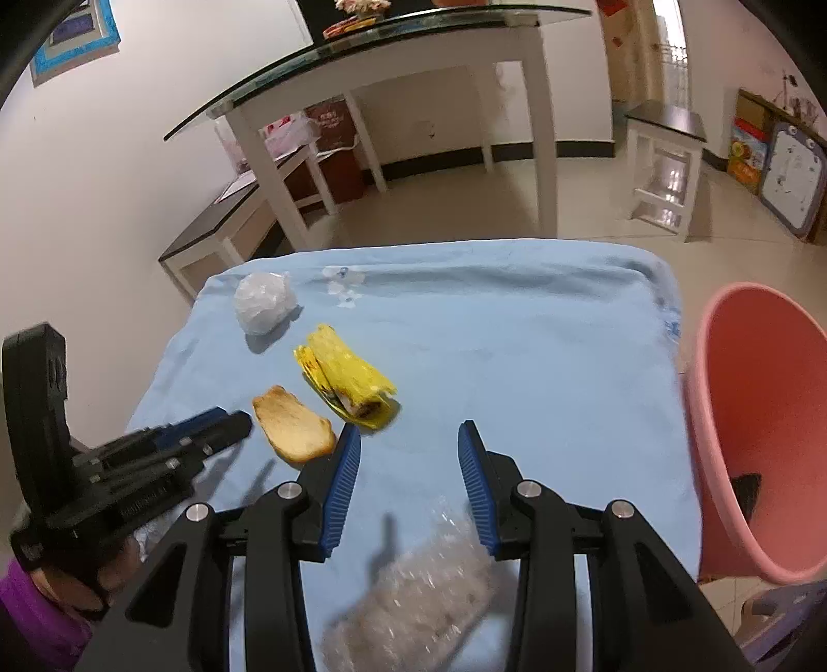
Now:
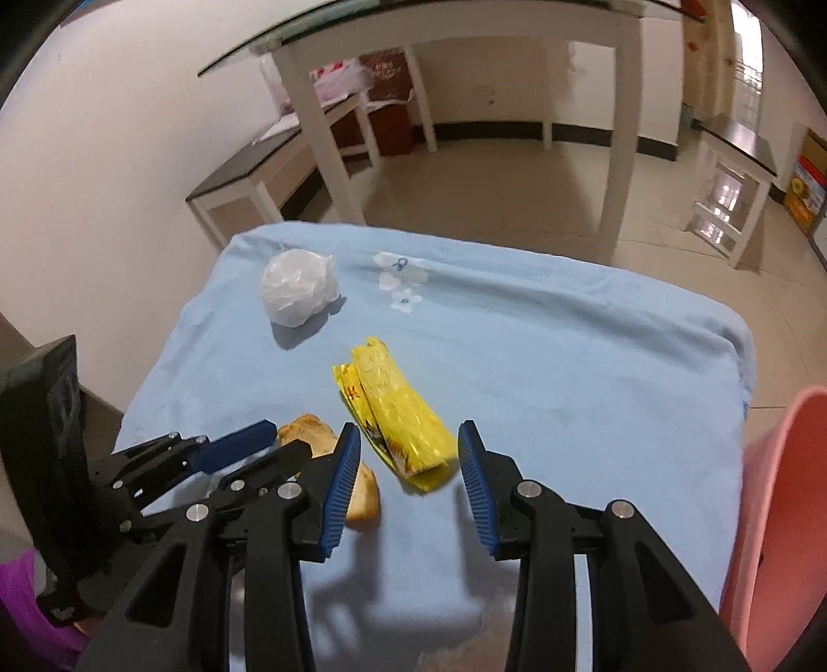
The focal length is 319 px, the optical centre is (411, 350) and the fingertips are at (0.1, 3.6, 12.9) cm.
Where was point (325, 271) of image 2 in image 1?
[284, 285]
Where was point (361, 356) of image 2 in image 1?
[314, 338]
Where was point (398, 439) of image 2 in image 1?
[343, 384]
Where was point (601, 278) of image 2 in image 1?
[505, 248]
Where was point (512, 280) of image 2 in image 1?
[431, 265]
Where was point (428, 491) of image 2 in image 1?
[376, 429]
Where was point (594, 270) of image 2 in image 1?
[498, 244]
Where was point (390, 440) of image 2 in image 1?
[338, 388]
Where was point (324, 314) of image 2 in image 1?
[287, 321]
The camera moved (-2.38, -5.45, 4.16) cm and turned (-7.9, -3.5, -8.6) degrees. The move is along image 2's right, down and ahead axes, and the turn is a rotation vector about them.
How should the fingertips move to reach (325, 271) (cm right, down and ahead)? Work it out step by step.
In image 1: (284, 285)
Lens distortion: too large to triangulate
Estimated depth ≈ 22.1 cm
Right of the camera ≈ -6.3 cm
Down from the camera ≈ -5.8 cm
Offset = (right, down, depth) - fingertips = (-6.3, -5.8, 22.1) - (0.1, 3.6, 12.9) = (-6.4, -9.4, 9.2) cm
Between the fingers? no
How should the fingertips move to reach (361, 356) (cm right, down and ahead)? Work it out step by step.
In image 1: (314, 338)
Lens distortion: small
Corrected for the turn = (314, 338) rotated by (7.9, 3.5, 8.6) degrees = (340, 281)
Shift in y = 281 - 356 = -75 px
Pixels from centre = 281 - 350 = -69 px
Depth = (focal length * move down - pixels from centre * move ahead) / shift = (319 * (-5.45) - (-69) * 4.16) / (-75) = (-1738.55 - (-287.04)) / (-75) = -1451.51 / (-75) = 19.4 cm
Right of the camera = (x - centre x) * depth / focal length = (361 - 411) * 19.4 / 319 = -3.0 cm
Down from the camera = (y - centre y) * depth / focal length = (356 - 350) * 19.4 / 319 = 0.4 cm
Offset = (right, down, depth) - fingertips = (-3.0, 0.4, 19.4) - (0.1, 3.6, 12.9) = (-3.1, -3.2, 6.5) cm
Between the fingers? no
